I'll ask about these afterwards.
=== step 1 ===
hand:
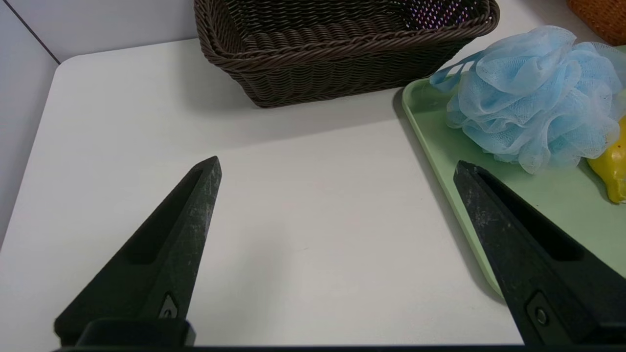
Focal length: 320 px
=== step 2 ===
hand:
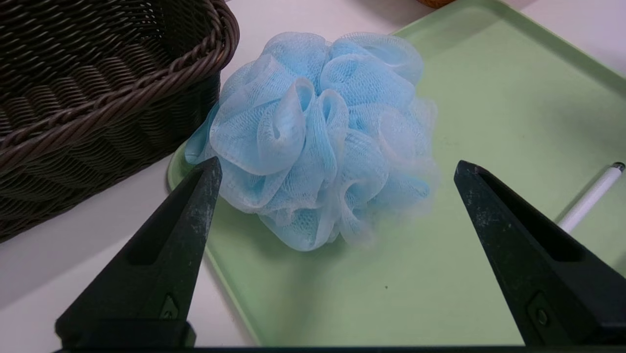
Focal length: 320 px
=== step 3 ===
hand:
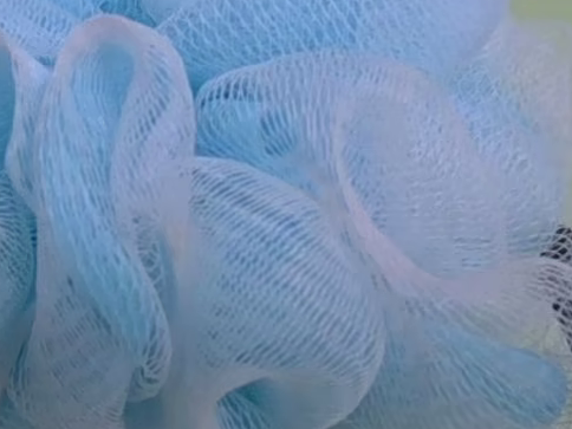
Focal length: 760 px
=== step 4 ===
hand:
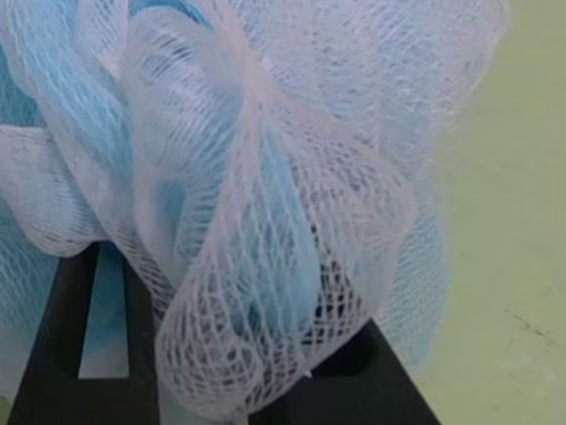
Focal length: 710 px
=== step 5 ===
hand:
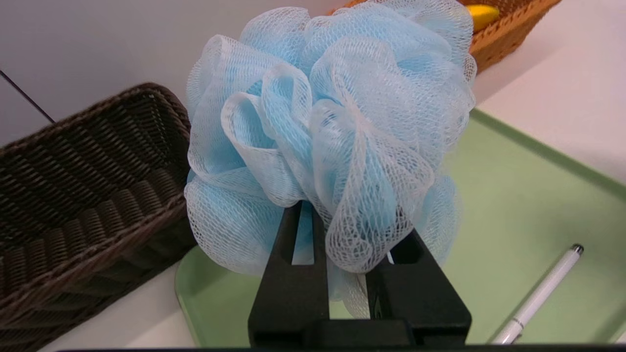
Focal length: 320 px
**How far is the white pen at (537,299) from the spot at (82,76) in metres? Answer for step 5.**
~0.458 metres

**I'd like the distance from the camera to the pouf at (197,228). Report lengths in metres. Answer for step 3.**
Approximately 0.082 metres.

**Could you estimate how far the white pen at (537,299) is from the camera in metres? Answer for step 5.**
0.237 metres.

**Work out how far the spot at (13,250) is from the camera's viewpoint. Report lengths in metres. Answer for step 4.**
That's 0.151 metres.

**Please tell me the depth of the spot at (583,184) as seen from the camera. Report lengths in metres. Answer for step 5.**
The camera is 0.295 metres from the spot at (583,184).

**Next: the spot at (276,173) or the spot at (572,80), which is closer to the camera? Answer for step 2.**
The spot at (276,173).

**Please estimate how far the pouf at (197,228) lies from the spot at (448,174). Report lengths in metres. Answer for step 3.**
It comes to 0.030 metres.

